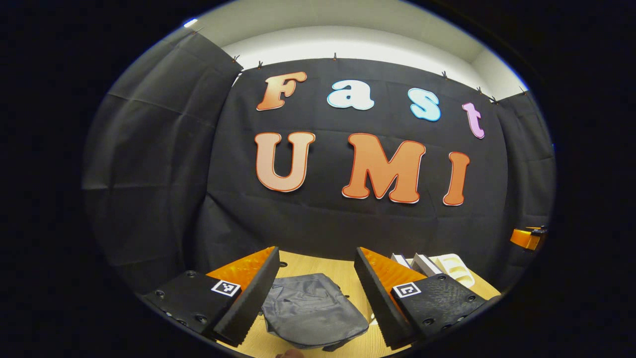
Question: Which one is closer up, point (384, 262) or point (267, 234)?
Answer: point (384, 262)

Question: How far back from the lens is point (189, 239)? [mm] Roughly is fine.
Answer: 662

Question: In this image, which is closer: point (274, 222) or point (388, 137)?
Answer: point (388, 137)

Question: Estimate the camera's range to point (212, 226). [mm] Roughly is fine.
Answer: 801

